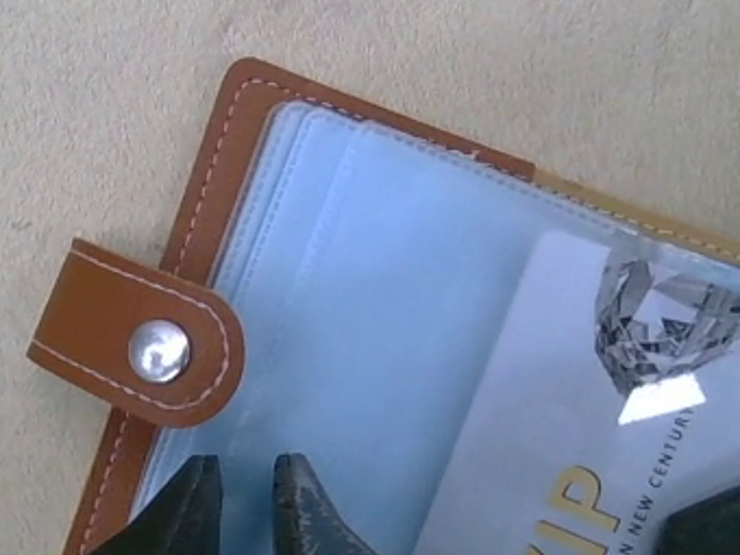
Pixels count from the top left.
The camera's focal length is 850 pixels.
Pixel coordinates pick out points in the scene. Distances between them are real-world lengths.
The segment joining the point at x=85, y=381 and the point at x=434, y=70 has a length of 8.5 centimeters.
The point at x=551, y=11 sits 16.7 centimeters from the camera.
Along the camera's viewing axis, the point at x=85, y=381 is 12.9 centimeters out.
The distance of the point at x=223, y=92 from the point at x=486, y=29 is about 5.1 centimeters.
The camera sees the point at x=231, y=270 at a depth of 14.7 centimeters.
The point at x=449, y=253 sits 14.9 centimeters from the camera.
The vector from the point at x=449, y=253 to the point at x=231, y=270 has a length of 3.8 centimeters.
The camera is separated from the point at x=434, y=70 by 16.2 centimeters.
